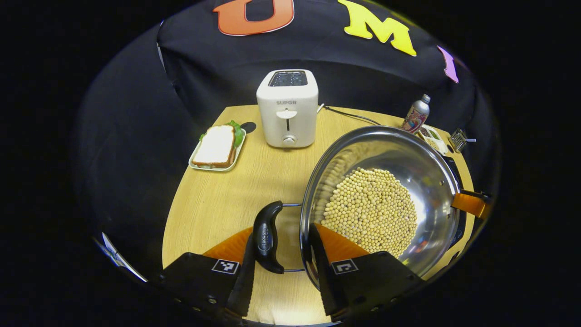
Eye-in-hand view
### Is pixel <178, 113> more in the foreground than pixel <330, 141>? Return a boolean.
false

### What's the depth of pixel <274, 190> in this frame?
27.4 centimeters

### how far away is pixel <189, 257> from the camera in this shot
5.7 centimeters

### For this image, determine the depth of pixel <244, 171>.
30.1 centimeters

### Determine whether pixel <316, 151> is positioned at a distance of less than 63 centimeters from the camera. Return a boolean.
true

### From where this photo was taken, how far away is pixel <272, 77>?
28.2 centimeters

